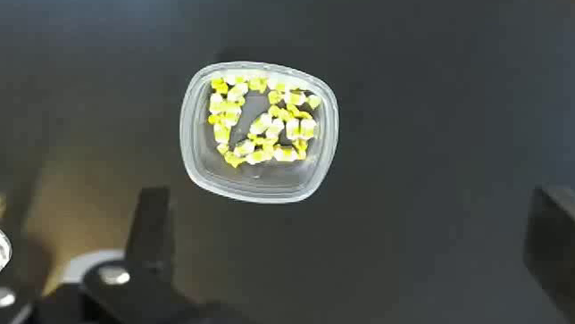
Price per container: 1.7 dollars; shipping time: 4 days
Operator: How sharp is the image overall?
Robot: The image is low-resolution and somewhat soft, with little fine detail.
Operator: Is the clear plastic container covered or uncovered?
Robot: Uncovered
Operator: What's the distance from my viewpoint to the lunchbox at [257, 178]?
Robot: 0.804 metres
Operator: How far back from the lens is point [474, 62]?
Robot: 0.726 metres
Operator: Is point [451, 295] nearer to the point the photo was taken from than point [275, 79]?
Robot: no
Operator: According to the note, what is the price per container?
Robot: The price per container is 1.7 dollars.
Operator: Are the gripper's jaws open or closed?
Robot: Wide open
